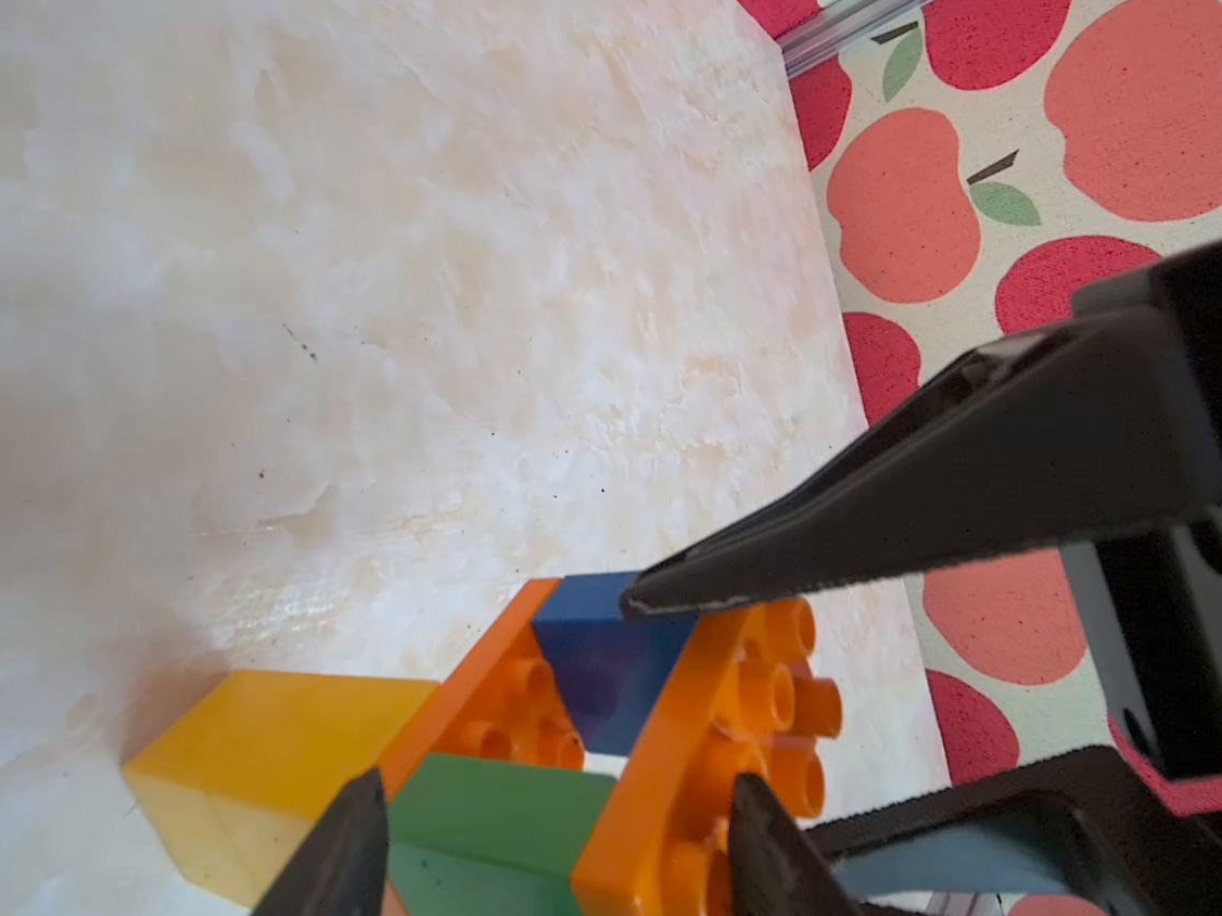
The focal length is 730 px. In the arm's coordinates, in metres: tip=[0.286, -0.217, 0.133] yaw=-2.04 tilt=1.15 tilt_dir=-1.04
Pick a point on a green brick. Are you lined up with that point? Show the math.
Green brick: pixel (497, 824)
Where the gripper would land if lowered straight down: (555, 804)
Gap right in the picture ≈ -0.004 m
Gap up in the picture ≈ -0.002 m
Picture right, in the arm's axes = (cos(yaw), sin(yaw)) = (cos(-2.04), sin(-2.04)) = (-0.452, -0.892)
Picture up, in the arm's axes = (-sin(yaw), cos(yaw)) = (0.892, -0.452)
Move = gap right × picture right + gap up × picture up = -0.004 × (-0.452, -0.892) + (-0.002) × (0.892, -0.452) = (0.000, 0.004) m
New position = tip + move = (0.286, -0.217) + (0.000, 0.004) = (0.286, -0.213) m
Length of the move = √(0.000² + 0.004²) = 0.004 m
Lined up (within 0.02 m)? 0.004 < 0.02, so yes
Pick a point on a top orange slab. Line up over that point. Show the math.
Top orange slab: pixel (687, 748)
Where the gripper would land if lowered straight down: (555, 804)
Gap right in the picture ≈ 0.008 m
Gap up in the picture ≈ 0.006 m
Picture right, in the arm's axes = (cos(yaw), sin(yaw)) = (cos(-2.04), sin(-2.04)) = (-0.452, -0.892)
Picture up, in the arm's axes = (-sin(yaw), cos(yaw)) = (0.892, -0.452)
Move = gap right × picture right + gap up × picture up = 0.008 × (-0.452, -0.892) + 0.006 × (0.892, -0.452) = (0.002, -0.010) m
New position = tip + move = (0.286, -0.217) + (0.002, -0.010) = (0.288, -0.227) m
Length of the move = √(0.002² + (-0.010)²) = 0.010 m
Lined up to begin with (within 0.02 m)? 0.010 < 0.02, so yes
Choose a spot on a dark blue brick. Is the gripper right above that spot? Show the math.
Dark blue brick: pixel (599, 674)
Where the gripper would land if lowered straight down: (555, 804)
Gap right in the picture ≈ 0.029 m
Gap up in the picture ≈ 0.017 m
Picture right, in the arm's axes = (cos(yaw), sin(yaw)) = (cos(-2.04), sin(-2.04)) = (-0.452, -0.892)
Picture up, in the arm's axes = (-sin(yaw), cos(yaw)) = (0.892, -0.452)
Move = gap right × picture right + gap up × picture up = 0.029 × (-0.452, -0.892) + 0.017 × (0.892, -0.452) = (0.002, -0.034) m
New position = tip + move = (0.286, -0.217) + (0.002, -0.034) = (0.288, -0.251) m
Length of the move = √(0.002² + (-0.034)²) = 0.034 m
Lined up (within 0.02 m)? 0.034 ≥ 0.02, so no
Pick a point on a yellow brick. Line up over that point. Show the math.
Yellow brick: pixel (259, 748)
Where the gripper would land if lowered straight down: (555, 804)
Gap right in the picture ≈ 0.004 m
Gap up in the picture ≈ 0.005 m
Picture right, in the arm's axes = (cos(yaw), sin(yaw)) = (cos(-2.04), sin(-2.04)) = (-0.452, -0.892)
Picture up, in the arm's axes = (-sin(yaw), cos(yaw)) = (0.892, -0.452)
Move = gap right × picture right + gap up × picture up = 0.004 × (-0.452, -0.892) + 0.005 × (0.892, -0.452) = (0.003, -0.006) m
New position = tip + move = (0.286, -0.217) + (0.003, -0.006) = (0.289, -0.223) m
Length of the move = √(0.003² + (-0.006)²) = 0.007 m
Lined up to begin with (within 0.02 m)? 0.007 < 0.02, so yes
